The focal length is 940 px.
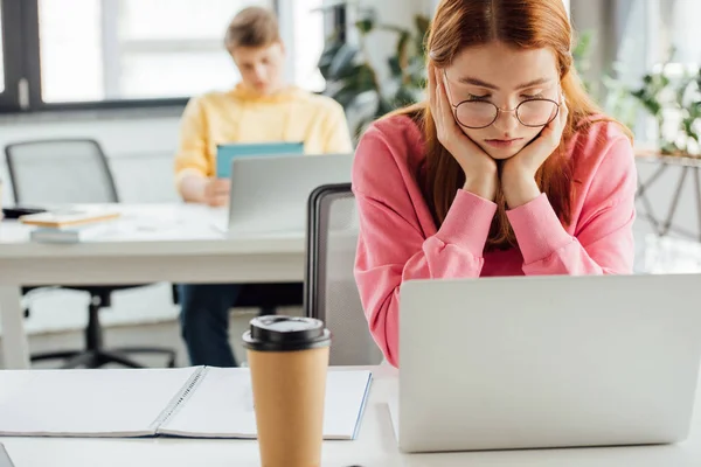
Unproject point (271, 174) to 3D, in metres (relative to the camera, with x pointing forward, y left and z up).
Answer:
(2.02, 0.17, 0.13)

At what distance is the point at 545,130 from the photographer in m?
1.30

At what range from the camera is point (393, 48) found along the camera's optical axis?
14.2ft

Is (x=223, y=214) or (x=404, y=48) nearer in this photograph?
(x=223, y=214)

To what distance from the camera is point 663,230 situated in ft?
10.1

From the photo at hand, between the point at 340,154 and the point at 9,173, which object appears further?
the point at 9,173

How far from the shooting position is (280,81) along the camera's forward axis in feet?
9.91

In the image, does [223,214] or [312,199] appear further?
[223,214]

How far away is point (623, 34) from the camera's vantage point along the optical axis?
11.8 feet

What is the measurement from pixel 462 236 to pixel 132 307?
3157 mm

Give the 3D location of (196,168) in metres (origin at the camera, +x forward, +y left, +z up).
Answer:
(2.96, 0.49, 0.20)

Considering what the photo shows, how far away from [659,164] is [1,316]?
208 cm

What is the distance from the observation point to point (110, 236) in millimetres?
2182

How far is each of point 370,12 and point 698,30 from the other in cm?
150

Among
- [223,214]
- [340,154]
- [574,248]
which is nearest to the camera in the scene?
[574,248]

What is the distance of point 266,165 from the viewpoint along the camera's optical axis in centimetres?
202

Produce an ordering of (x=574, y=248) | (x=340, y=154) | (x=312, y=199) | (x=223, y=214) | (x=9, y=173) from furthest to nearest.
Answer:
(x=9, y=173)
(x=223, y=214)
(x=340, y=154)
(x=312, y=199)
(x=574, y=248)

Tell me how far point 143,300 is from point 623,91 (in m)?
2.24

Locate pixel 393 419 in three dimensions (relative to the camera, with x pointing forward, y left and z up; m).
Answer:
(0.99, -0.04, -0.20)

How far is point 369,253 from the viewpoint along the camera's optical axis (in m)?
1.32

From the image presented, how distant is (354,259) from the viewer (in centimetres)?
153

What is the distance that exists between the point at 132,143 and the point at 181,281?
6.54ft

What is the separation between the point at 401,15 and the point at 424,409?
12.1 feet
